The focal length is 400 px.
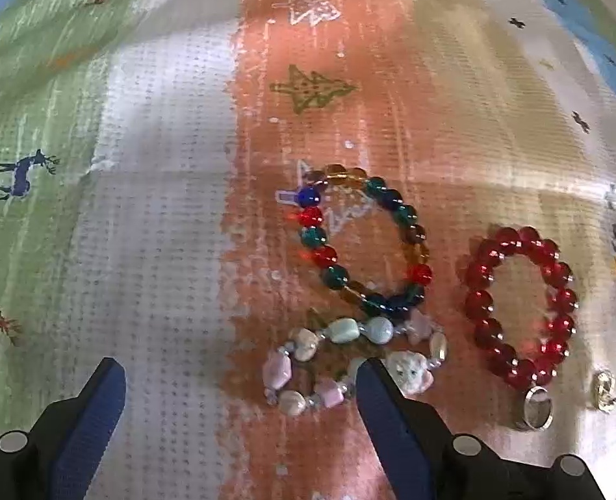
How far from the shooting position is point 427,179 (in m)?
0.184

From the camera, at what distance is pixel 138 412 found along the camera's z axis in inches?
4.87

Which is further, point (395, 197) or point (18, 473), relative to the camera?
point (395, 197)

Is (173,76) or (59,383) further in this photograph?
(173,76)

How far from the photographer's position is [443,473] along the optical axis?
0.071 meters

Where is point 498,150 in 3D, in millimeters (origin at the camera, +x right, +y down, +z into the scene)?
(106, -54, 198)

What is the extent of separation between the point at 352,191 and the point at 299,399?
91 millimetres

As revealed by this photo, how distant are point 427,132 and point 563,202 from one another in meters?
0.090

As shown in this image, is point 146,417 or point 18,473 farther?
point 146,417

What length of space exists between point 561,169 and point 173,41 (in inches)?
9.24

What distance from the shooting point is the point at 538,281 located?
0.173 meters

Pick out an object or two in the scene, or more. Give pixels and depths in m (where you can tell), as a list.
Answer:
- red bracelet (522, 308)
- striped cloth (168, 227): 0.154 m
- multicolour bracelet (363, 240)
- pale bracelet (353, 363)

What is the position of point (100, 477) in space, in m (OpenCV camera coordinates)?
(-0.071, 0.081, 0.111)

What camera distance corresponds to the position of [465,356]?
154 mm

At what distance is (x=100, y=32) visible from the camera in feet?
0.642

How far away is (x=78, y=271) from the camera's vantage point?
140mm

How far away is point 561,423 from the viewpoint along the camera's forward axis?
0.487ft
